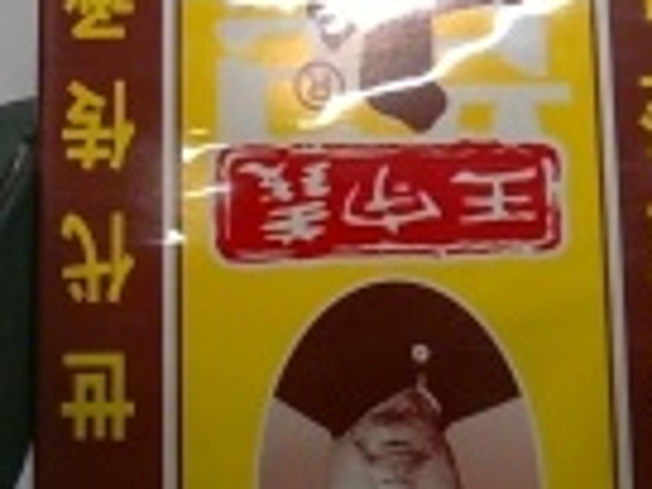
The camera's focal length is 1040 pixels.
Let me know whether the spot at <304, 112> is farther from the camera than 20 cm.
No.
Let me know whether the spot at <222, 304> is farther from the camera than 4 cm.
Yes.
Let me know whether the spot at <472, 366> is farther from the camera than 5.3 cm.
Yes.
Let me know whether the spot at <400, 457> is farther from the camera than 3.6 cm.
Yes.
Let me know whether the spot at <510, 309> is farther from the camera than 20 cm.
No.
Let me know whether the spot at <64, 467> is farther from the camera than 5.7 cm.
Yes.
